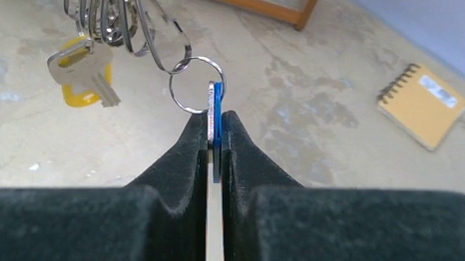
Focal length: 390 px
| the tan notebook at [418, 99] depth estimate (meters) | 0.484 |
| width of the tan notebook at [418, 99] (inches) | 3.3 |
